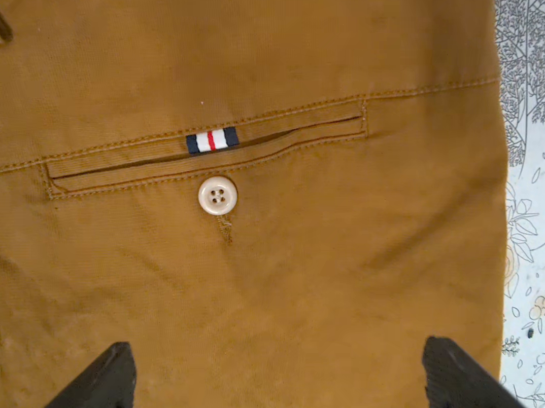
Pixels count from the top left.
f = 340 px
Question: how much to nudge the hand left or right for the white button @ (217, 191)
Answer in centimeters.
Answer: Left: 2.5 cm

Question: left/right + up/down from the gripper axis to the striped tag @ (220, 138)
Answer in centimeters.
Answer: Left: 2.3 cm, up: 2.9 cm

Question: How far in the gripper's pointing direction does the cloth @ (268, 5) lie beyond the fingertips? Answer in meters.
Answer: Approximately 0.084 m

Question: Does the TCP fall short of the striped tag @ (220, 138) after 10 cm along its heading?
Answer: No

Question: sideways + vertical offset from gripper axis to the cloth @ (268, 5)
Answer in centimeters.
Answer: Left: 0.2 cm, up: 7.7 cm

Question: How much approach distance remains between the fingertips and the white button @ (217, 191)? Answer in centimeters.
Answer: Approximately 6.6 cm

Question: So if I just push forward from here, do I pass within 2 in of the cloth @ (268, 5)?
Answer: No

